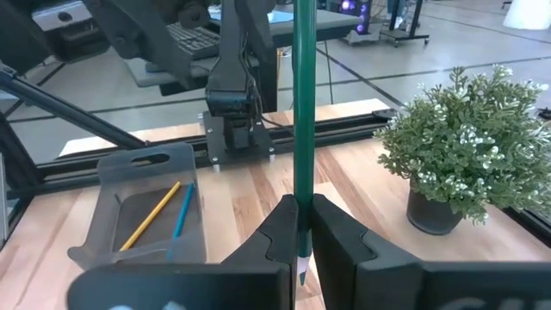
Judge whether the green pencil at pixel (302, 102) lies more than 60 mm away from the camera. yes
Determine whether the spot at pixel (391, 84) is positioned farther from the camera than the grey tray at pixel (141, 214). yes
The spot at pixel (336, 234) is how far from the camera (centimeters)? around 7.5 cm
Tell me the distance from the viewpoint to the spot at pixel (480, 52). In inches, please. around 156.6 in
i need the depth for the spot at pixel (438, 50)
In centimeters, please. around 406.4 cm
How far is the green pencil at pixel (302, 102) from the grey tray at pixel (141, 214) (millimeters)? around 413 mm
